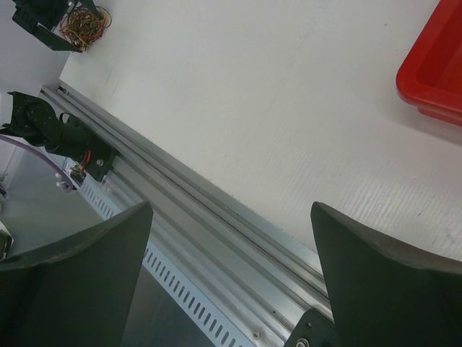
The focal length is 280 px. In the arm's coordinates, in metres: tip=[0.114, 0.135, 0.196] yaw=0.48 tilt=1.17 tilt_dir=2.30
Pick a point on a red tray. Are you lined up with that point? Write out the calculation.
Red tray: at (429, 79)
Going straight down, the gripper lands at: (319, 225)
Gap right in the picture ≈ 0.115 m
Gap up in the picture ≈ 0.122 m
Picture right, in the arm's axes = (cos(yaw), sin(yaw)) = (cos(0.48), sin(0.48)) = (0.887, 0.462)
Picture up, in the arm's axes = (-sin(yaw), cos(yaw)) = (-0.462, 0.887)
Move = gap right · picture right + gap up · picture up = 0.115 · (0.887, 0.462) + 0.122 · (-0.462, 0.887) = (0.046, 0.161) m
Target = tip + move = (0.114, 0.135) + (0.046, 0.161) = (0.160, 0.296) m
Length of the move = √(0.046² + 0.161²) = 0.167 m
Lined up (within 0.02 m)? 0.167 ≥ 0.02, so no
